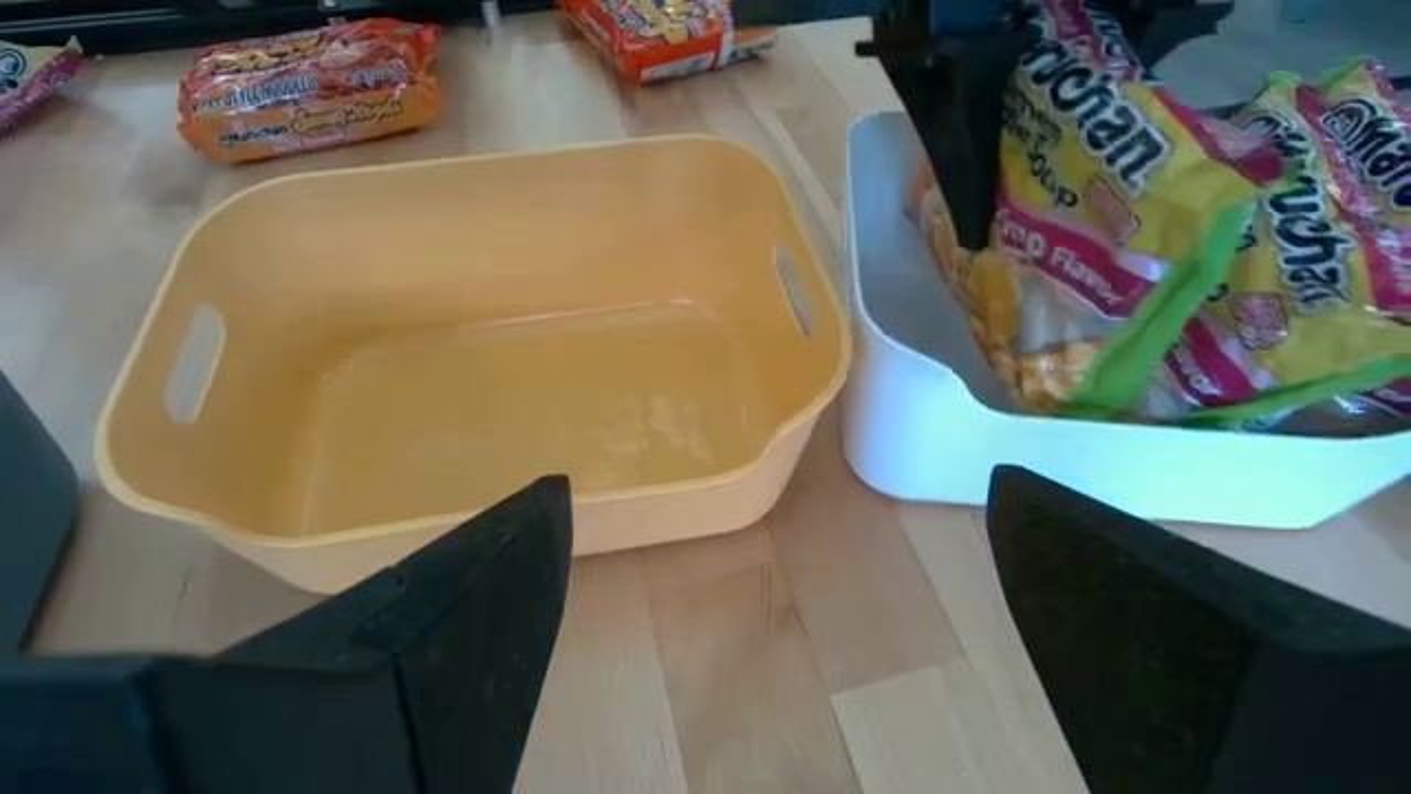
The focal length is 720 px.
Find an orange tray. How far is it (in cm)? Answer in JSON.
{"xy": [439, 188], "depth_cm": 27.1}
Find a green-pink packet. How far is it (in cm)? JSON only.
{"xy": [1081, 199], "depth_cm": 20.1}
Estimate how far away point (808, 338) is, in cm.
24.0
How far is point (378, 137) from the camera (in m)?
0.43
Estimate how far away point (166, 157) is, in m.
0.42
